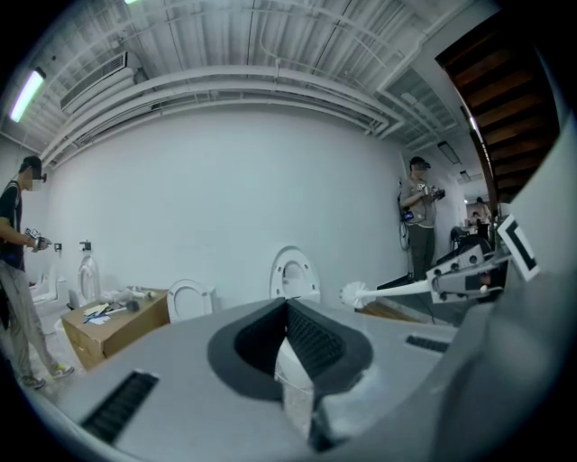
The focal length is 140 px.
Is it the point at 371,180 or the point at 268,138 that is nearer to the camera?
the point at 268,138

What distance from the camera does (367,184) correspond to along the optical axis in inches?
59.93

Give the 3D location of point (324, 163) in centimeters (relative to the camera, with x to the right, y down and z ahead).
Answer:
(39.2, -74.0, 137.9)

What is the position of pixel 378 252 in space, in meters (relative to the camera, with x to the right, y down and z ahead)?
(1.113, 0.262, 1.499)

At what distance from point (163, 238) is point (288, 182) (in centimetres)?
127.1

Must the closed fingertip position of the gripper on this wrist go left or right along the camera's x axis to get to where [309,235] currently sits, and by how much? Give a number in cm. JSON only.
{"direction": "right", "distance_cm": 19.5}

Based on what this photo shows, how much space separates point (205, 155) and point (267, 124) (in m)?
0.733

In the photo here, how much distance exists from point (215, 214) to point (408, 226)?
7.682 feet

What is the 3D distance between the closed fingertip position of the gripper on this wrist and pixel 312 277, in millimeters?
1044

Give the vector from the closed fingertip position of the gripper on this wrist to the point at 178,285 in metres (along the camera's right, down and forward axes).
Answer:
(-0.806, 0.342, 0.679)

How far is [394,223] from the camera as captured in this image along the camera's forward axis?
161.0cm

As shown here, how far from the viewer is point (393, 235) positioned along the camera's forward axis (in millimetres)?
1592

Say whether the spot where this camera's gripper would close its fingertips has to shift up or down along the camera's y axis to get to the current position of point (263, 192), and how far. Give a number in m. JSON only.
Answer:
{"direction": "up", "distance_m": 0.404}

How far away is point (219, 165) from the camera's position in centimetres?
111.4

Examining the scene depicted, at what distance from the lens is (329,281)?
1310 millimetres

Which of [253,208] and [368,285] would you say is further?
[368,285]

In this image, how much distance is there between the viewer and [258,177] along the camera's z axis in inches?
47.11

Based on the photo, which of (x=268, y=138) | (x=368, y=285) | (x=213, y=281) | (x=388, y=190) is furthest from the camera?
(x=388, y=190)

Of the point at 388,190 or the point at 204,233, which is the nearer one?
the point at 204,233

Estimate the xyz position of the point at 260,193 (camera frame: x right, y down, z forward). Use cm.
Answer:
(-25.5, -34.0, 119.2)

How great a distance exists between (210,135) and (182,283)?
4.523 ft

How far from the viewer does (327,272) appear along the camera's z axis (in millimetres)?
1309

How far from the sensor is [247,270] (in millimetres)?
1130

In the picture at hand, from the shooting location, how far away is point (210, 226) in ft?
3.525

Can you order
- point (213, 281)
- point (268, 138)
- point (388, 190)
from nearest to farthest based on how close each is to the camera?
point (213, 281)
point (268, 138)
point (388, 190)

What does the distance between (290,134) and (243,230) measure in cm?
114.0

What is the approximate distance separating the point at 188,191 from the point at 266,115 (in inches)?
46.43
